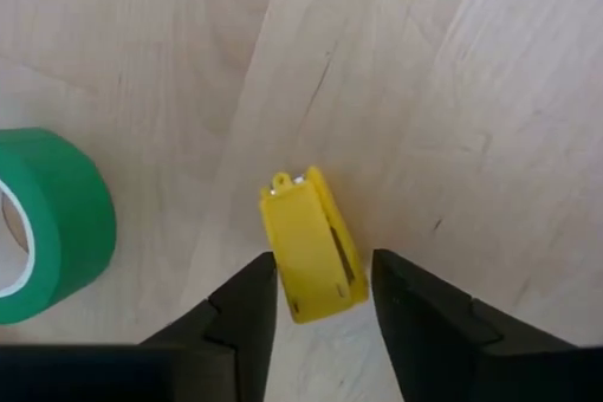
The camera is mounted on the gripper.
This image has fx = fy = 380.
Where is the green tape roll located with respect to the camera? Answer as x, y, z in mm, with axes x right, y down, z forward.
[-106, 11, 145]
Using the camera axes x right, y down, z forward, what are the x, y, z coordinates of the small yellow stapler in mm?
[6, 11, 99]
